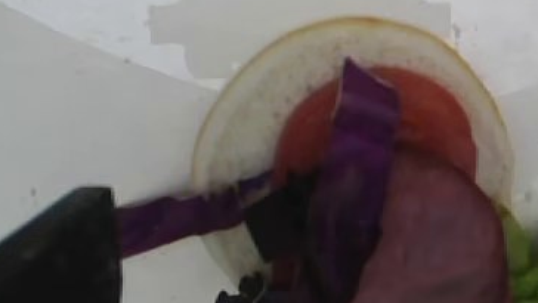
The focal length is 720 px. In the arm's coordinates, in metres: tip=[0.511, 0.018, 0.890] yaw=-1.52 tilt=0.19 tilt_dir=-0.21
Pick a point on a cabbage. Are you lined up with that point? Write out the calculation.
Cabbage: pixel (321, 241)
Going straight down, the gripper lands at: (325, 125)
Error right in the image ~ -0.002 m
Error up in the image ~ -0.027 m
Image right, in the arm's axes = (cos(yaw), sin(yaw)) = (cos(-1.52), sin(-1.52)) = (0.051, -0.999)
Image up, in the arm's axes = (-sin(yaw), cos(yaw)) = (0.999, 0.051)
Move = error right * image right + error up * image up = -0.002 * (0.051, -0.999) + (-0.027) * (0.999, 0.051) = (-0.027, 0.001) m
New position = tip + move = (0.511, 0.018) + (-0.027, 0.001) = (0.484, 0.019) m
Length of the move = sqrt((-0.027)**2 + 0.001**2) = 0.027 m
Lined up (within 0.02 m)? 0.027 >= 0.02, so no
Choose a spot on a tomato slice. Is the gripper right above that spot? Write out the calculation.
Tomato slice: pixel (433, 114)
Going straight down, the gripper lands at: (325, 125)
Error right in the image ~ 0.030 m
Error up in the image ~ -0.001 m
Image right, in the arm's axes = (cos(yaw), sin(yaw)) = (cos(-1.52), sin(-1.52)) = (0.051, -0.999)
Image up, in the arm's axes = (-sin(yaw), cos(yaw)) = (0.999, 0.051)
Move = error right * image right + error up * image up = 0.030 * (0.051, -0.999) + (-0.001) * (0.999, 0.051) = (0.001, -0.030) m
New position = tip + move = (0.511, 0.018) + (0.001, -0.030) = (0.512, -0.012) m
Length of the move = sqrt(0.001**2 + (-0.030)**2) = 0.030 m
Lined up (within 0.02 m)? 0.030 >= 0.02, so no
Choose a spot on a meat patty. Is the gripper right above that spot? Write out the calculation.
Meat patty: pixel (432, 257)
Going straight down, the gripper lands at: (325, 125)
Error right in the image ~ 0.027 m
Error up in the image ~ -0.035 m
Image right, in the arm's axes = (cos(yaw), sin(yaw)) = (cos(-1.52), sin(-1.52)) = (0.051, -0.999)
Image up, in the arm's axes = (-sin(yaw), cos(yaw)) = (0.999, 0.051)
Move = error right * image right + error up * image up = 0.027 * (0.051, -0.999) + (-0.035) * (0.999, 0.051) = (-0.034, -0.029) m
New position = tip + move = (0.511, 0.018) + (-0.034, -0.029) = (0.477, -0.011) m
Length of the move = sqrt((-0.034)**2 + (-0.029)**2) = 0.045 m
Lined up (within 0.02 m)? 0.045 >= 0.02, so no
